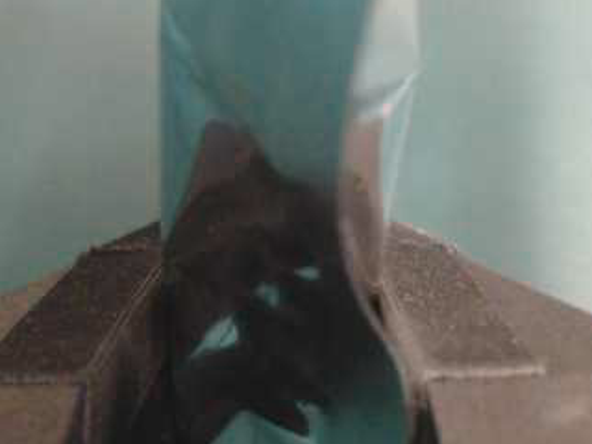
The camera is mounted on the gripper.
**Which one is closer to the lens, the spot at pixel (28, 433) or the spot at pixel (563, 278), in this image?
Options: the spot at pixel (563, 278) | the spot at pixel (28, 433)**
the spot at pixel (28, 433)

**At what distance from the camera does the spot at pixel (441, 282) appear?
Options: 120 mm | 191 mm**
120 mm

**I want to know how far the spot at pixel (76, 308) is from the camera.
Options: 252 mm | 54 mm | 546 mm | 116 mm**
116 mm

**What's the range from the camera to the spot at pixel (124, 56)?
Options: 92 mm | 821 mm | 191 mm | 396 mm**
191 mm

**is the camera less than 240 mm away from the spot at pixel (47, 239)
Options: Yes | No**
Yes

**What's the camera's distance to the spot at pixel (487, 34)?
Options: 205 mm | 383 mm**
205 mm

